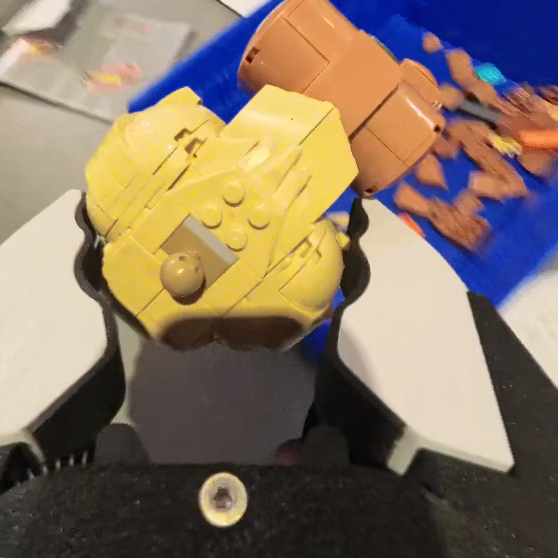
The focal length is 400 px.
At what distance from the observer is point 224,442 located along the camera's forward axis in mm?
275

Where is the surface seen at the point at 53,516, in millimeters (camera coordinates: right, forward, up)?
(-27, 50, -28)

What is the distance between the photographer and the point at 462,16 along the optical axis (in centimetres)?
32.6

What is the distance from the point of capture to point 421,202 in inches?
11.98

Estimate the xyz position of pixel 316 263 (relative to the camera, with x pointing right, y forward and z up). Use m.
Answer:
(0.008, 0.102, 0.005)

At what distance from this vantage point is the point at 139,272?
0.099 m

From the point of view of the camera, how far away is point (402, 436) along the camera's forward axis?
7.0cm

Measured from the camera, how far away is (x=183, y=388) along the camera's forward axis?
0.281 m

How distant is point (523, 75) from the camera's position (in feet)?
1.093

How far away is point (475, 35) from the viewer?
13.04 inches

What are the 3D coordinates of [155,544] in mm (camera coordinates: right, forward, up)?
(-15, 50, -29)

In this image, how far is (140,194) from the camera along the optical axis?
0.307 ft
